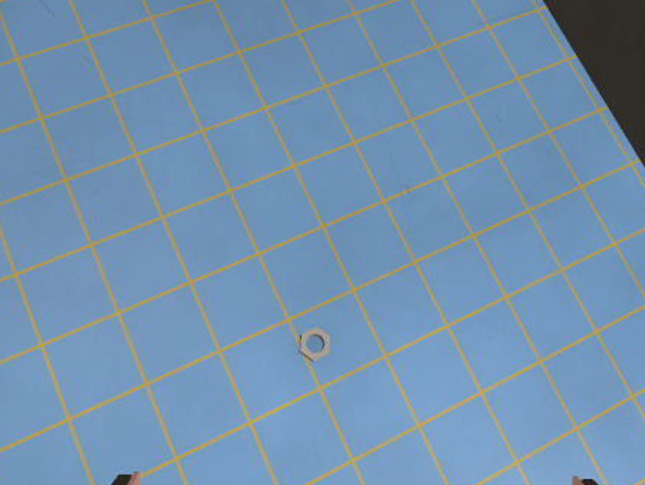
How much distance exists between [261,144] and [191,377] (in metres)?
0.086

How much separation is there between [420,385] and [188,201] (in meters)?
0.102

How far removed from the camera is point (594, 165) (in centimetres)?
23.6

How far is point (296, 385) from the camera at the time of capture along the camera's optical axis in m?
0.198

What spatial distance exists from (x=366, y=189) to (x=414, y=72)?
54mm

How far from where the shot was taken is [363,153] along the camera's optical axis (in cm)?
22.3

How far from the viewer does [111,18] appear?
22.3 cm

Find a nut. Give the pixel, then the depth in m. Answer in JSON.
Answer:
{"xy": [321, 337], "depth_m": 0.198}

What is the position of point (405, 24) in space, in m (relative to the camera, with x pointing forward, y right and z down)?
(0.241, 0.034, -0.088)

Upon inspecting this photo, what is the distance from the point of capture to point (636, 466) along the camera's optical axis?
0.679ft

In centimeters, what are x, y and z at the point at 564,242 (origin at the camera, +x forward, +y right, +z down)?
(22.5, 9.1, 0.0)

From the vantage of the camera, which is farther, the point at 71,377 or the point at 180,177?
the point at 180,177

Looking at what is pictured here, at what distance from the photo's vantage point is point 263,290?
0.205 meters

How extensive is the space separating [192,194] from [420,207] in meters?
0.083

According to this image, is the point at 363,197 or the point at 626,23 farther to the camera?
the point at 626,23

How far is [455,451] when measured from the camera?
7.86 inches

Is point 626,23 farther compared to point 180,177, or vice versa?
point 626,23

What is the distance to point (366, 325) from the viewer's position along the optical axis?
0.207m
